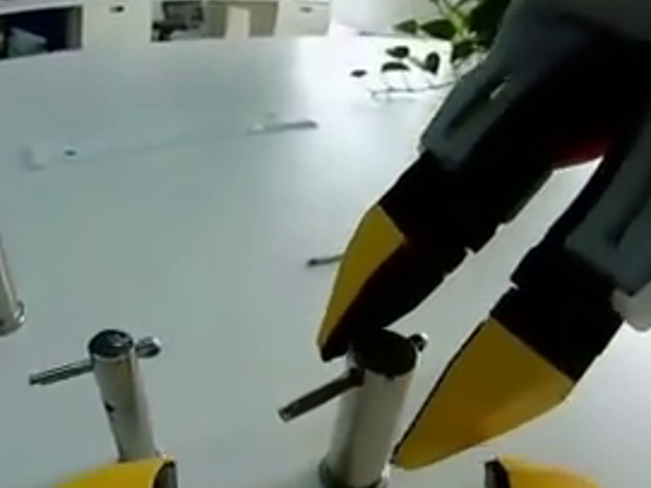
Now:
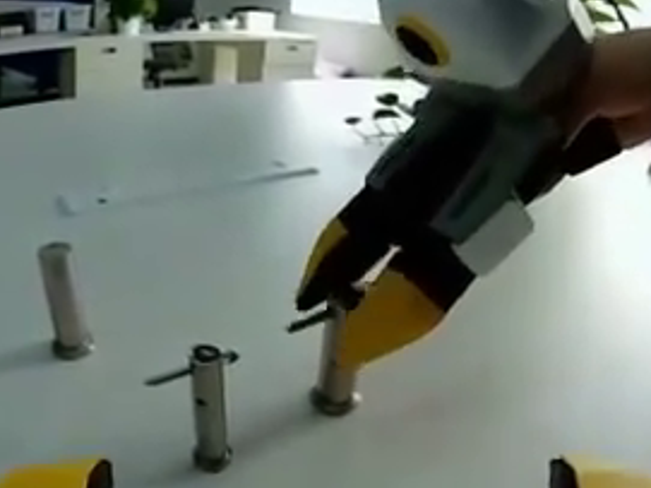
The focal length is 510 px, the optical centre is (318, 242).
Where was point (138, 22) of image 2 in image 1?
out of view
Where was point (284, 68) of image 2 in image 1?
[297, 28]
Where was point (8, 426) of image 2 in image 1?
out of view
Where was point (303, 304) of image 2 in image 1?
moved
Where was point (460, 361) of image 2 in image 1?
hidden
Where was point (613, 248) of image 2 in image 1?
hidden
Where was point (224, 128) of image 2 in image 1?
[220, 80]
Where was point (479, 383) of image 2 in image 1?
hidden
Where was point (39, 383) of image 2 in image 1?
out of view
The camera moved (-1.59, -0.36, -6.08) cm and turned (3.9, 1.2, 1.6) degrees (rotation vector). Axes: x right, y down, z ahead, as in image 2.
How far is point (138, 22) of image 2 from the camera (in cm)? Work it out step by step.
Same point in image 1: out of view, so can't triangulate
Estimated depth ~ 298.9 cm
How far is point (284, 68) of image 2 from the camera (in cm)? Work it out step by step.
Same point in image 1: (297, 28)
Lens distortion: too large to triangulate
Estimated depth ~ 337.9 cm
